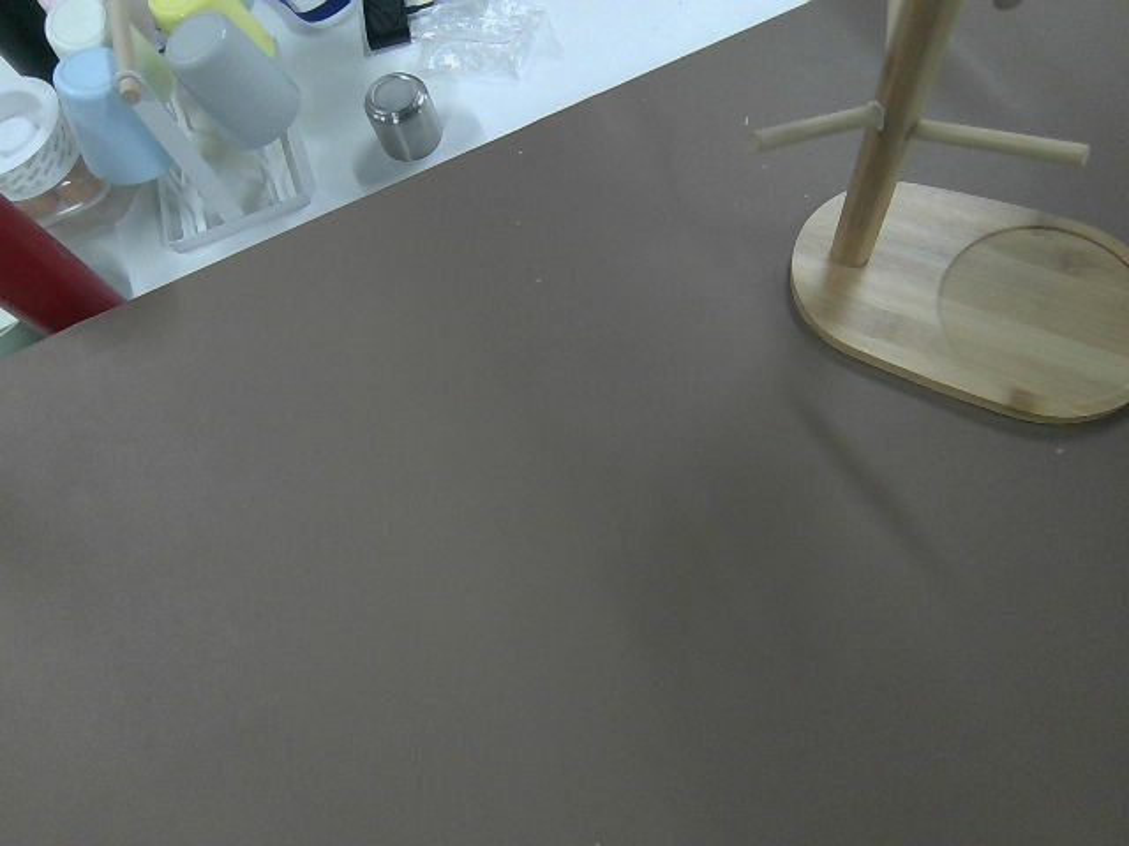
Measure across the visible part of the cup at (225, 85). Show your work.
True size ~ 6.2 cm
Endpoints: (202, 106), (262, 52)
Apparent size = sqrt((262 - 202)**2 + (106 - 52)**2) = 81 px
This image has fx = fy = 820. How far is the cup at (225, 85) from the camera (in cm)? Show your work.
Distance = focal length * true size / apparent size = 820 * 6.2 / 81 = 62.8 cm
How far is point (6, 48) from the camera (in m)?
0.725
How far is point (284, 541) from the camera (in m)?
0.502
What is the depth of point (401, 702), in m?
0.456
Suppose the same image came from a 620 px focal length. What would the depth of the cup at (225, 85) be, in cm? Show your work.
Distance = focal length * true size / apparent size = 620 * 6.2 / 81 = 47.5 cm
